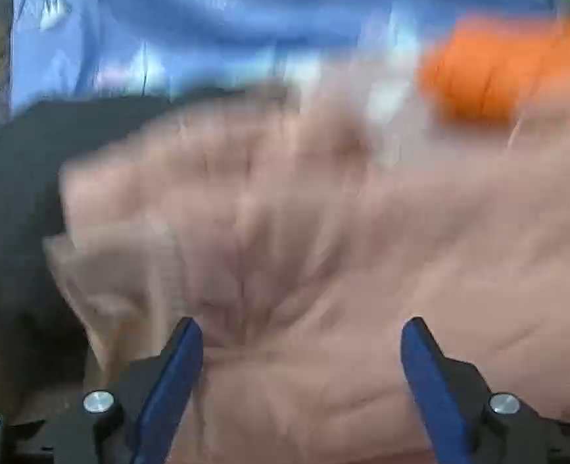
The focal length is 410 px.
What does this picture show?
A blurry close view of crumpled pinkish fabric between two dark and blue gripper fingers, with something black on the left, a blue patterned material behind and an orange item at the upper right.
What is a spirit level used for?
It is used to check whether a surface is perfectly horizontal or vertical.
Of the spot at pixel (344, 347) and the point at pixel (364, 264), which has the smaller depth? Format: JSON
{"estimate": "spot at pixel (344, 347)"}
The spot at pixel (459, 282) and the spot at pixel (503, 400): which of them is farther from the lens? Format: JSON
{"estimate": "spot at pixel (459, 282)"}
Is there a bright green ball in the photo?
No, there is no bright green ball in view.
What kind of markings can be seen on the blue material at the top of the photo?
Pale, blurry patches
